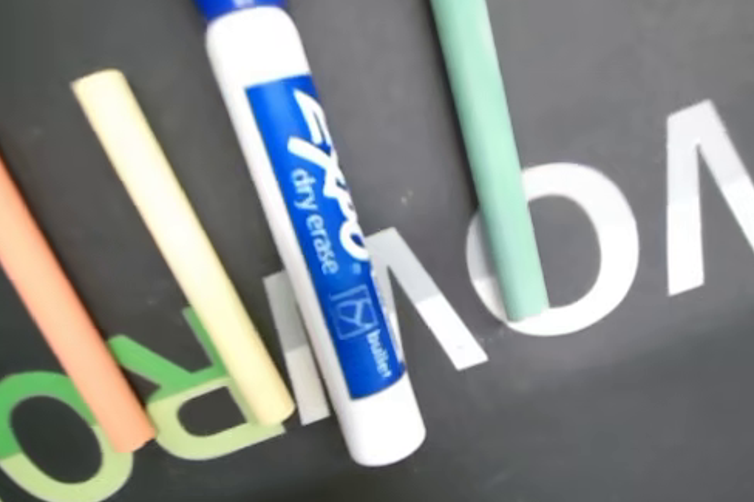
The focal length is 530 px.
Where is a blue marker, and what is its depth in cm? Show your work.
Position in the image: (314, 227)
Edge pixels: (262, 205), (344, 176)
Size in pixels = √((344 - 262)² + (205 - 176)²) = 87 px
Physical size ≈ 1.6 cm
Distance from the camera = focal length · physical size / size in pixels = 530 · 1.6 / 87 = 9.7 cm
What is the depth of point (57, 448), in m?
0.140
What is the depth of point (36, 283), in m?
0.116
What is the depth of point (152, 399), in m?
0.135
